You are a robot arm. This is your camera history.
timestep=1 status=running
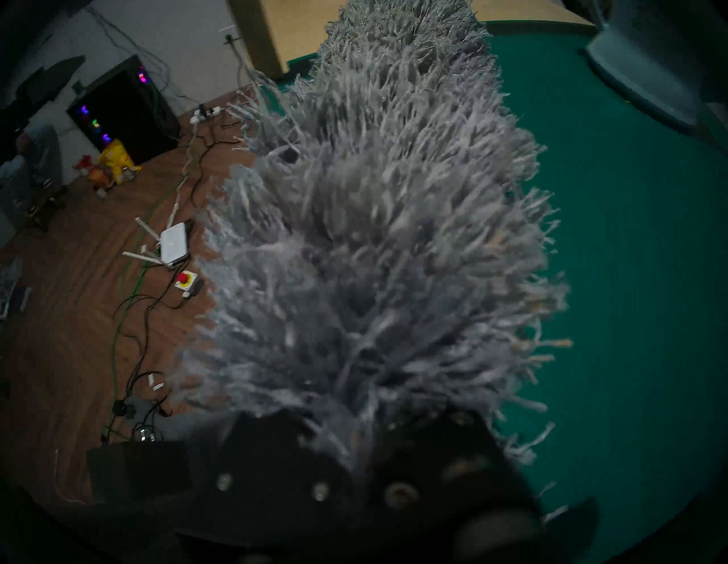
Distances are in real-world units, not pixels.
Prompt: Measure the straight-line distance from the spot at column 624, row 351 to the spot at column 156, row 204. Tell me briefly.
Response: Around 1745 mm.

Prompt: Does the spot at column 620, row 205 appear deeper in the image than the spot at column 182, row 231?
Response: No.

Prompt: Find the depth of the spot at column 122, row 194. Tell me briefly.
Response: About 1395 mm from the camera.

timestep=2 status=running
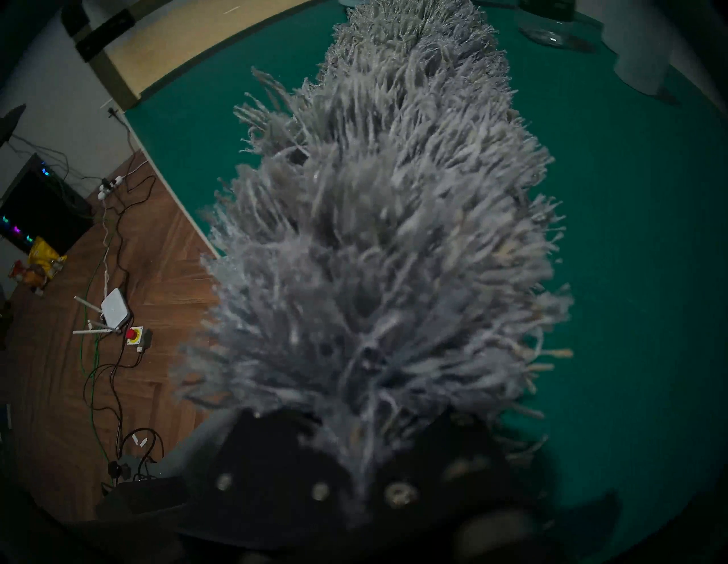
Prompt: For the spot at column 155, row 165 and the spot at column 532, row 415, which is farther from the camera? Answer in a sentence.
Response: The spot at column 155, row 165 sits farther back.

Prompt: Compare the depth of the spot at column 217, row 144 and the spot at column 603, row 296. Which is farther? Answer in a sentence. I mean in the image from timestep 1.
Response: That's the spot at column 217, row 144.

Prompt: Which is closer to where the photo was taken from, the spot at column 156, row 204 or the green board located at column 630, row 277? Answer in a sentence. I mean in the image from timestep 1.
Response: The green board located at column 630, row 277 is nearer.

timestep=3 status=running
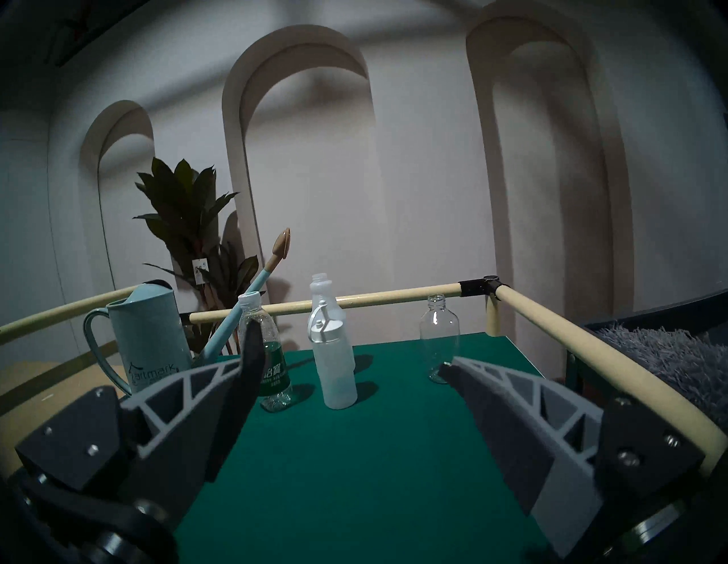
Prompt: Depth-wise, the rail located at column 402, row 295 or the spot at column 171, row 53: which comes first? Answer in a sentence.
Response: It's the rail located at column 402, row 295.

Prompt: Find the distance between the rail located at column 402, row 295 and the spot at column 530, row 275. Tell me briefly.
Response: Somewhere around 1326 mm.

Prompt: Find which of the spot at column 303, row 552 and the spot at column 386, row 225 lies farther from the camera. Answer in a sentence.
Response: I'd go with the spot at column 386, row 225.

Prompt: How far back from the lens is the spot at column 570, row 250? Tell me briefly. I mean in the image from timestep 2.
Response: Close to 127 mm.

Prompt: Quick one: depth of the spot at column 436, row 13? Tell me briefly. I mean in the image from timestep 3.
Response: Roughly 1182 mm from the viewpoint.

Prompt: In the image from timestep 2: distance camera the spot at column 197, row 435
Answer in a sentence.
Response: It's about 737 mm away.

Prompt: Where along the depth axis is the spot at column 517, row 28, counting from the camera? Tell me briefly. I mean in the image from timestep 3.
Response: Roughly 1305 mm.

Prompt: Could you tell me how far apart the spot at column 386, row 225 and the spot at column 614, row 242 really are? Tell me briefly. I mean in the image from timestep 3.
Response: 1370 mm

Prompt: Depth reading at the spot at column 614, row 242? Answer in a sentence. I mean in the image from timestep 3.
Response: I'd estimate 1413 mm.

